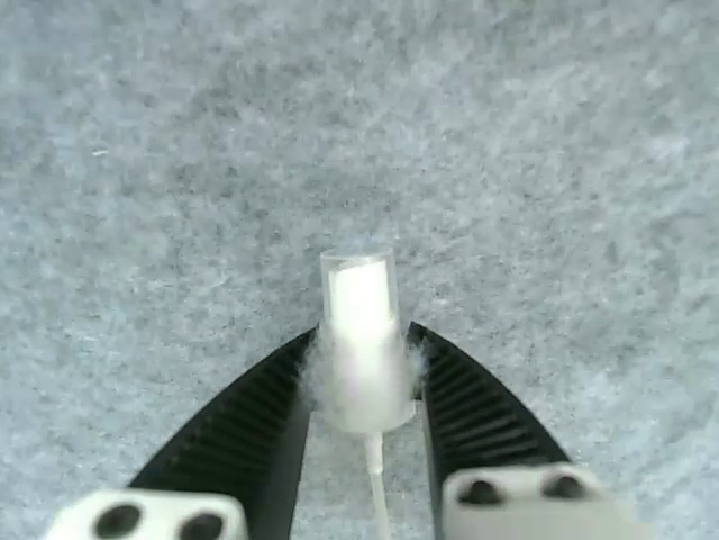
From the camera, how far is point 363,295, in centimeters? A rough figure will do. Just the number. 10
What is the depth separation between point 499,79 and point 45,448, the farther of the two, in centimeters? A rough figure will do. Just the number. 7
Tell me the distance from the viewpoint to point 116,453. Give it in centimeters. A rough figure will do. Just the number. 17
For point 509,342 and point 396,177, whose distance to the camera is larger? point 509,342
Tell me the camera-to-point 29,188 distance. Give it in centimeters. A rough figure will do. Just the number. 12
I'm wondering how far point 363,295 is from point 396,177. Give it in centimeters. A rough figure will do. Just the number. 3
